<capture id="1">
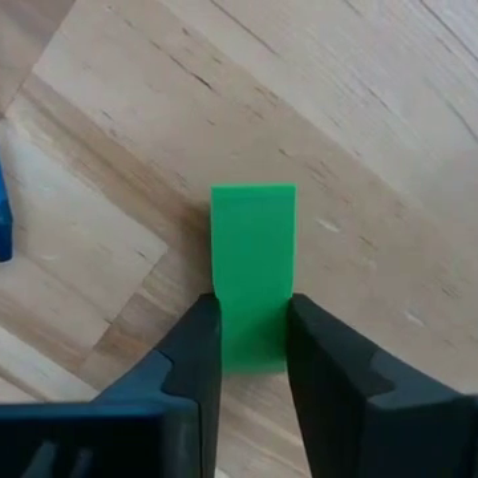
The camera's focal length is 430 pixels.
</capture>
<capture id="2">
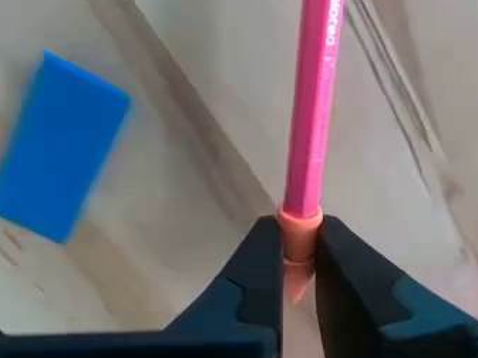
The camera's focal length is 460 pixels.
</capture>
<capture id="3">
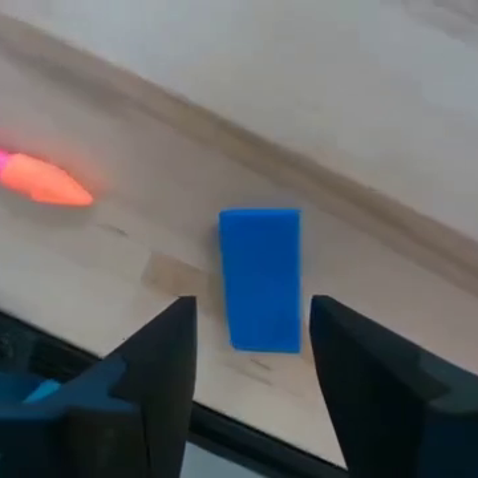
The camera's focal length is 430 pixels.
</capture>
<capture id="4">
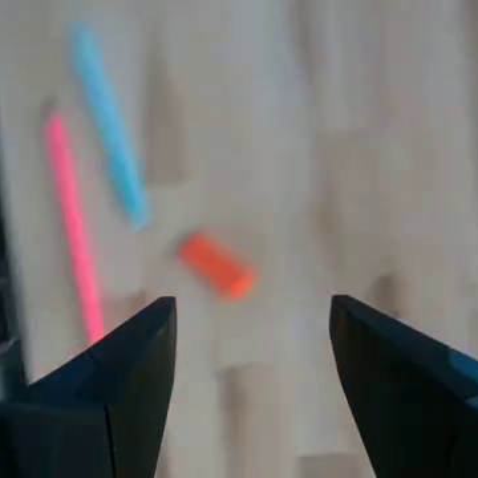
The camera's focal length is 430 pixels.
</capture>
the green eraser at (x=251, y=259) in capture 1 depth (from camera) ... 9.1 centimetres
